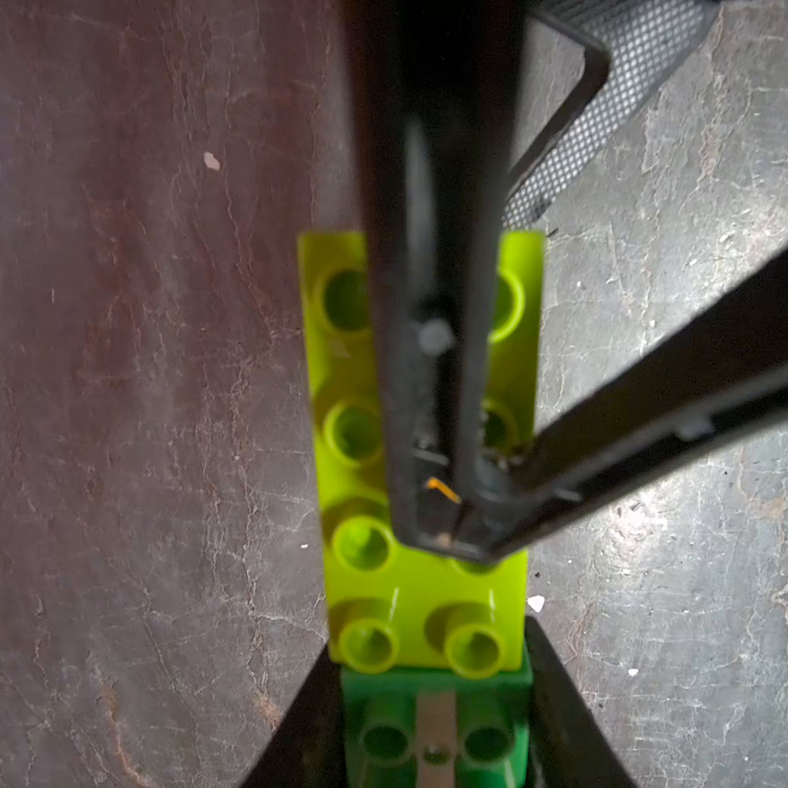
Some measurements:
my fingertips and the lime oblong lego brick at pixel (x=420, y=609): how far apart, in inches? The lime oblong lego brick at pixel (x=420, y=609) is 1.4 in away.
